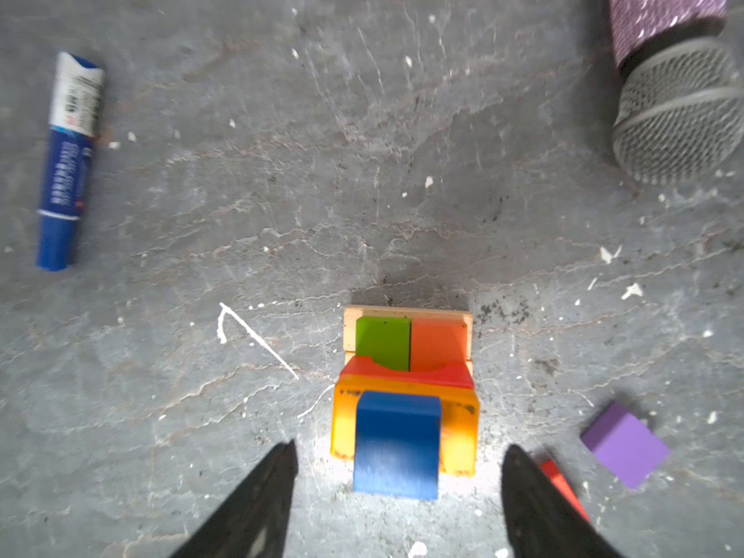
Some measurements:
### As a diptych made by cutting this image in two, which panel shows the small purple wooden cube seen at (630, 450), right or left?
right

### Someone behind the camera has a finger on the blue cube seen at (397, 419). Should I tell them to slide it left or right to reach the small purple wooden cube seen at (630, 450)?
right

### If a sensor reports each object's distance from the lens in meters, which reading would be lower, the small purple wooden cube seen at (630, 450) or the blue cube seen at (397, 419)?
the blue cube

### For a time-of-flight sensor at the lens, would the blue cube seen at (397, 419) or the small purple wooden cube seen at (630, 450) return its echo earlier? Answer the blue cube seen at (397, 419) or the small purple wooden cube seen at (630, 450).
the blue cube

